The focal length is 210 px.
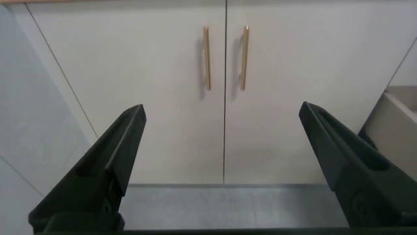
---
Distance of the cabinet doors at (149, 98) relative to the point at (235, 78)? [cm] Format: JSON {"value_cm": 22.3}
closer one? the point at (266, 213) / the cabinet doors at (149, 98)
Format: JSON {"value": "cabinet doors at (149, 98)"}
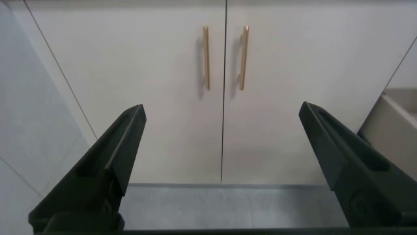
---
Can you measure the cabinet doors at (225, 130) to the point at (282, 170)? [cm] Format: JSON {"value_cm": 29.0}
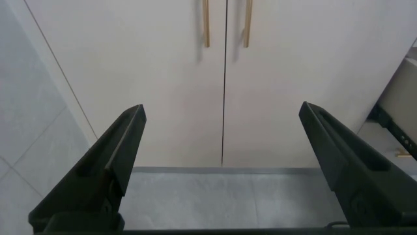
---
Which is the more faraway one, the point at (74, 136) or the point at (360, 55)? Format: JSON {"value": "point at (74, 136)"}
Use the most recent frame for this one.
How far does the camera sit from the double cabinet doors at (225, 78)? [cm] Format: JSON {"value_cm": 50.8}
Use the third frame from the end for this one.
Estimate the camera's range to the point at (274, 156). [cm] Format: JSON {"value_cm": 69.7}
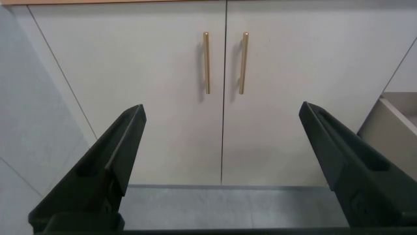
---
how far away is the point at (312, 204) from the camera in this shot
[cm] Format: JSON {"value_cm": 86.4}
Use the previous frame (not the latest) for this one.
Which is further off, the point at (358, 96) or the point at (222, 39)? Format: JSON {"value": "point at (358, 96)"}
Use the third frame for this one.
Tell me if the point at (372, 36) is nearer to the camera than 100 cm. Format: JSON {"value": true}
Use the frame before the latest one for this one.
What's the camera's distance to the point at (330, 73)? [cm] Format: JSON {"value_cm": 49.2}
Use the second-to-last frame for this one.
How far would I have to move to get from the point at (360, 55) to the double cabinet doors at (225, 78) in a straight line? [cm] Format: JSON {"value_cm": 30.3}
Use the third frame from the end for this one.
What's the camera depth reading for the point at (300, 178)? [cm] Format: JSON {"value_cm": 77.6}
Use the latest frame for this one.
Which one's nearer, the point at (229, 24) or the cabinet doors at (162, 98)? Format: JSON {"value": "point at (229, 24)"}
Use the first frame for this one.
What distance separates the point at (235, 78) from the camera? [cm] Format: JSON {"value_cm": 50.5}
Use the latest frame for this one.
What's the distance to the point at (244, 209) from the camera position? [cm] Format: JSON {"value_cm": 86.1}
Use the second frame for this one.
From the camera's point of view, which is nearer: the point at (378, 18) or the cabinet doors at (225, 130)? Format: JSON {"value": "point at (378, 18)"}
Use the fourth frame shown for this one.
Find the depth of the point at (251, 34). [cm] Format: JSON {"value_cm": 43.3}
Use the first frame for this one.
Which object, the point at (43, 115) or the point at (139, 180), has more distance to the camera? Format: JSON {"value": "point at (139, 180)"}
